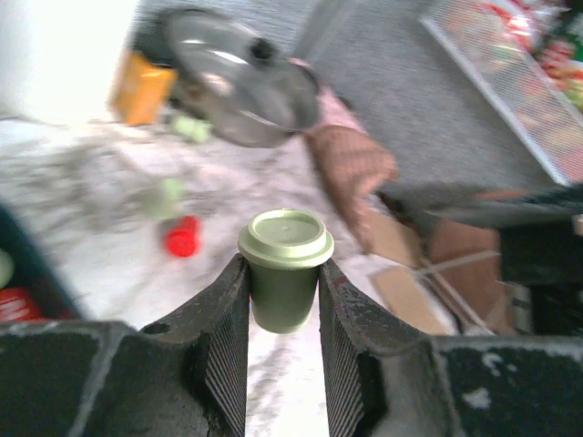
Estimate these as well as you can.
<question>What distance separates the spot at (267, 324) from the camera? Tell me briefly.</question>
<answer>Approximately 14.6 cm.</answer>
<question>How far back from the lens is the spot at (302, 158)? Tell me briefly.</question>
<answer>The camera is 65.3 cm from the spot at (302, 158).</answer>
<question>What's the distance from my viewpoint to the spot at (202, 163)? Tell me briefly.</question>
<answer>I'd estimate 49.2 cm.</answer>
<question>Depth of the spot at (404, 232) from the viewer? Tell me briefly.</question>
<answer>Somewhere near 70.4 cm.</answer>
